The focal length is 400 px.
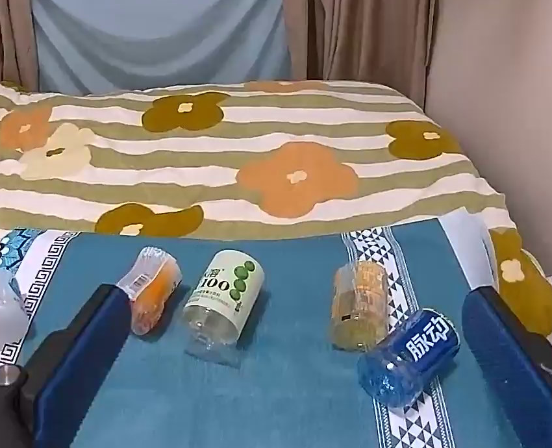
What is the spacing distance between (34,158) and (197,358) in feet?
3.095

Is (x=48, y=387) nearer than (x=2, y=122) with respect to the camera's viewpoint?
Yes

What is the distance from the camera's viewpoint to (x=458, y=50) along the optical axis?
1.141 meters

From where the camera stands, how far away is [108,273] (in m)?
0.480

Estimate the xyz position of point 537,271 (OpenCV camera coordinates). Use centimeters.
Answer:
(46.8, 9.9, 60.9)

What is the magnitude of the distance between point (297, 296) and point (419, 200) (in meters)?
0.469

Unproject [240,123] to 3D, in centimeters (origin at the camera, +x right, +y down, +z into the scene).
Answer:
(-10.2, -28.5, 111.0)

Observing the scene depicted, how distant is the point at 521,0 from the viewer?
76.5cm

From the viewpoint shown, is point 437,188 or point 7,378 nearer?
point 7,378

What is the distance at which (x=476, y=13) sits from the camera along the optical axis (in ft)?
3.221

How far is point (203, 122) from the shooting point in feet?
3.652

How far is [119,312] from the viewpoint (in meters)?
0.109

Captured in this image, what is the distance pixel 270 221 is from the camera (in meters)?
0.833

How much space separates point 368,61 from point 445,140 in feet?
1.958

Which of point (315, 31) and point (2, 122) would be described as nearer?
point (2, 122)

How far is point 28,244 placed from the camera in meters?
0.511

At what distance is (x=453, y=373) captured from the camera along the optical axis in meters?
0.363

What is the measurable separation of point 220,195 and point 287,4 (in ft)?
2.844

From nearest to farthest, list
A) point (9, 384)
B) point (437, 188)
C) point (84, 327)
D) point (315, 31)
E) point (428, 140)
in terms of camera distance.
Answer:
point (9, 384) → point (84, 327) → point (437, 188) → point (428, 140) → point (315, 31)

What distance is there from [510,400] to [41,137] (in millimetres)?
1324

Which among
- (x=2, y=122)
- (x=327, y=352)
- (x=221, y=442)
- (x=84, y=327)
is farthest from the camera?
(x=2, y=122)

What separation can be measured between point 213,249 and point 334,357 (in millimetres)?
217

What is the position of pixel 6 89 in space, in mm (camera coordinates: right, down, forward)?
(-1096, -501, 1271)
